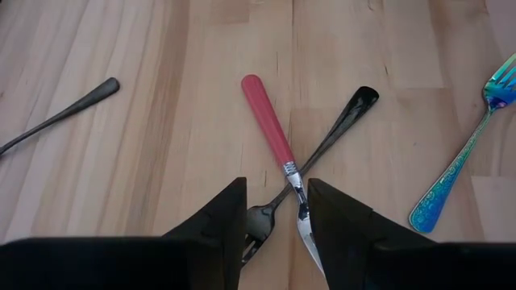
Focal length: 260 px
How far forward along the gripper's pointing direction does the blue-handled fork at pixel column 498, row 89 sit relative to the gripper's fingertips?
about 12.5 cm
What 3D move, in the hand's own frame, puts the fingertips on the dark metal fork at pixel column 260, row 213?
1.0 cm to the left; 6.1 cm down; 7.5 cm forward
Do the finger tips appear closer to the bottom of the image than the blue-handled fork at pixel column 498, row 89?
yes
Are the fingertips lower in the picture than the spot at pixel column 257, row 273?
no
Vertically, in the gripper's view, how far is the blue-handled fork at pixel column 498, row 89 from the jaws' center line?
2.7 cm up
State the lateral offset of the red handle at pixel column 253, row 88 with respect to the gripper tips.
1.7 cm to the left
